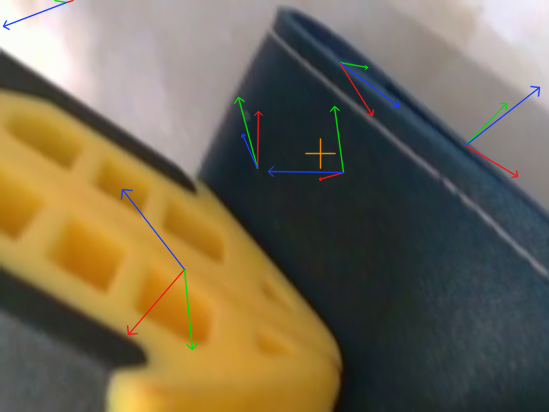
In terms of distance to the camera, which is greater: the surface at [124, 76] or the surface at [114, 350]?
The surface at [124, 76] is farther.

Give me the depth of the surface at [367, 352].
Maybe 9 cm.

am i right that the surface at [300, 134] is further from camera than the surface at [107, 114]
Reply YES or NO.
NO

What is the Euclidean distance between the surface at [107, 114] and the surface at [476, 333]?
About 11 cm, straight-line.

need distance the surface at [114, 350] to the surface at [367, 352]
I'd say 4 cm.

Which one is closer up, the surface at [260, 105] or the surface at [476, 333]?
The surface at [476, 333] sits closer.

